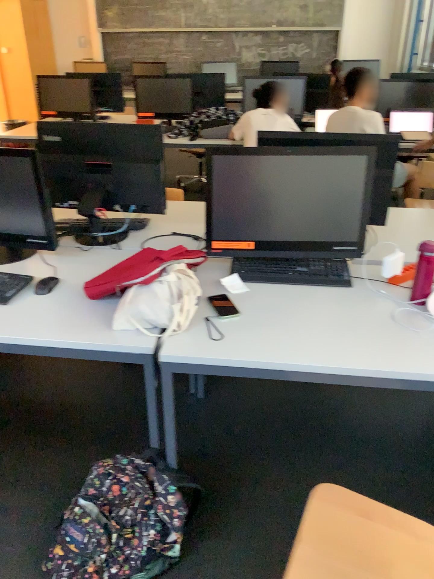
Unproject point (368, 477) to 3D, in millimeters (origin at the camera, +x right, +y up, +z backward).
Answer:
(593, -755, -1870)

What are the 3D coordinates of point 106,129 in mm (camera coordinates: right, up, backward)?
(-475, 666, -2076)

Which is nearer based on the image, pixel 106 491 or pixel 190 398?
pixel 106 491

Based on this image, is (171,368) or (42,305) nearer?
(171,368)

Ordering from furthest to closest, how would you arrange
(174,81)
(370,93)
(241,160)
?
(174,81) → (370,93) → (241,160)

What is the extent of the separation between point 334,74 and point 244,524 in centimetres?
317

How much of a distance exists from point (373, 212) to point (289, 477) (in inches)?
47.1

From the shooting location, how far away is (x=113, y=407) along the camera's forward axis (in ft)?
7.32

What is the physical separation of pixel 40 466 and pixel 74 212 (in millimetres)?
1091

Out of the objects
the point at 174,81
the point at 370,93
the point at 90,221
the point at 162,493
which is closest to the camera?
the point at 162,493

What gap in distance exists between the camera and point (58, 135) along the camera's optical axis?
2.12 metres

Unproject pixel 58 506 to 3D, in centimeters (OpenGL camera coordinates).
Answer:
(-58, -82, -176)

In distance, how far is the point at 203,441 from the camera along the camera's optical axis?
6.76 ft

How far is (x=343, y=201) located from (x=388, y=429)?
1.06 metres

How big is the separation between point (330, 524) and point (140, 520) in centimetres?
65

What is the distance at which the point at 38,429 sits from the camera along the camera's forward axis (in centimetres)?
211

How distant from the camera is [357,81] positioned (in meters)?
3.49

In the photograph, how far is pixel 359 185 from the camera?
1748 millimetres

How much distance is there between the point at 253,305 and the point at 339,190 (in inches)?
20.3

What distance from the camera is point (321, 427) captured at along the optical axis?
2.12m

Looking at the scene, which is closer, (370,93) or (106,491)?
(106,491)

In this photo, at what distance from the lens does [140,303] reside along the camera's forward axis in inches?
58.2

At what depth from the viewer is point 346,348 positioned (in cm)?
142
